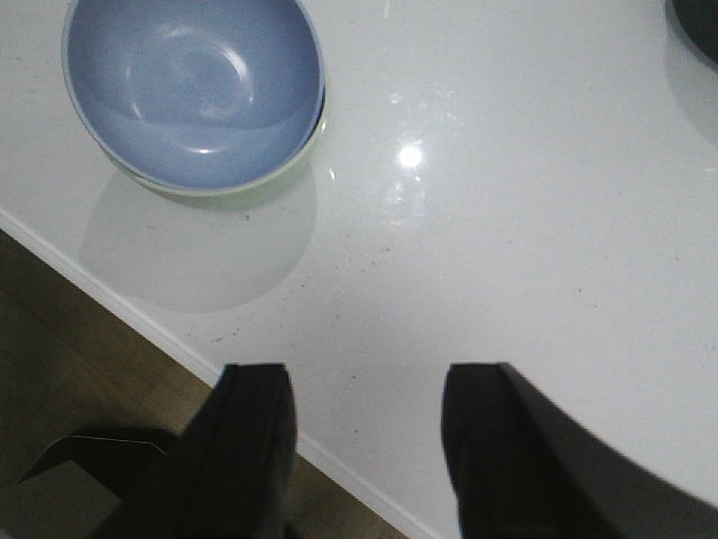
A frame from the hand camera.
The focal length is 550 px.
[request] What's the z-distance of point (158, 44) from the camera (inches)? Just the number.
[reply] 13
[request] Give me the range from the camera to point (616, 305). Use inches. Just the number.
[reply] 13
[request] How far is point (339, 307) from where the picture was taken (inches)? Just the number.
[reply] 13
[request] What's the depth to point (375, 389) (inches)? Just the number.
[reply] 12
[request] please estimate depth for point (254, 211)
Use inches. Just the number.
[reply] 14
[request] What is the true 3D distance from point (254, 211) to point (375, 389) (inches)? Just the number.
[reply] 5
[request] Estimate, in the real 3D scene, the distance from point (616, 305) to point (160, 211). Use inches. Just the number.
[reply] 11
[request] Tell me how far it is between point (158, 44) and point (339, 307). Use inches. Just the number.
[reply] 8
